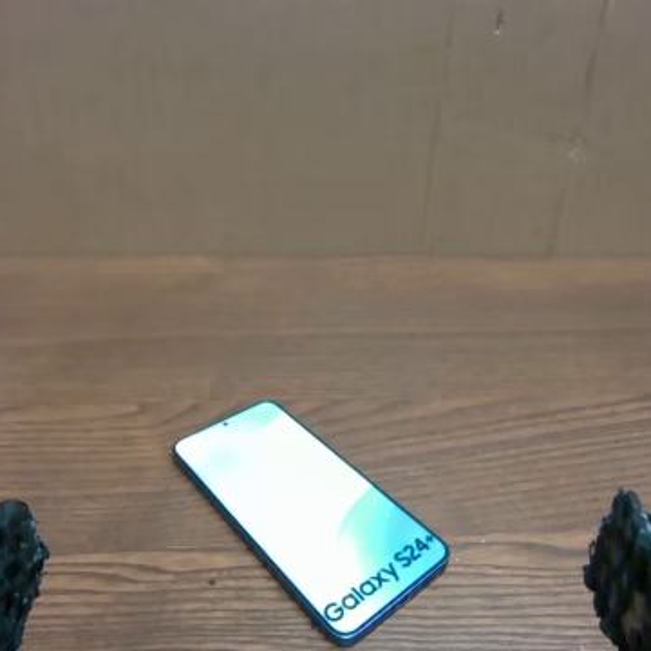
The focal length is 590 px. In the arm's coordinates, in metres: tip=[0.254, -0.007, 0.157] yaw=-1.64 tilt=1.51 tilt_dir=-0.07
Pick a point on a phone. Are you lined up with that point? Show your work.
Phone: at (351, 552)
Spot straight below the gripper: below the picture
Error right in the picture: about 0.021 m
Error up in the picture: about 0.131 m
Picture right, in the arm's axes = (cos(yaw), sin(yaw)) = (cos(-1.64), sin(-1.64)) = (-0.069, -0.998)
Picture up, in the arm's axes = (-sin(yaw), cos(yaw)) = (0.998, -0.069)
Move = error right * picture right + error up * picture up = 0.021 * (-0.069, -0.998) + 0.131 * (0.998, -0.069) = (0.129, -0.030) m
Target = tip + move = (0.254, -0.007) + (0.129, -0.030) = (0.383, -0.037) m
Distance to move = sqrt(0.129^2 + (-0.030)^2) = 0.132 m
Lined up (within 0.02 m)? 0.132 >= 0.02, so no
